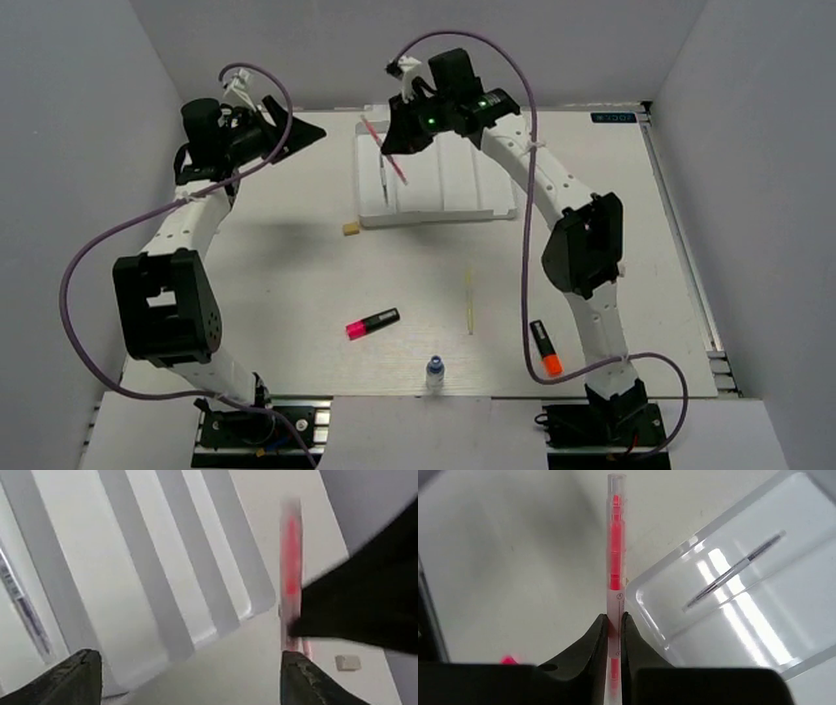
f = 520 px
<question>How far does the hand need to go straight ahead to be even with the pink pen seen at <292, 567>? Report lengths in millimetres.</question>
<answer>Roughly 83 millimetres.</answer>
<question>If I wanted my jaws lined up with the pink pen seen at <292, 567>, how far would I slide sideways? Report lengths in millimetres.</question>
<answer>It's 44 millimetres to the right.</answer>
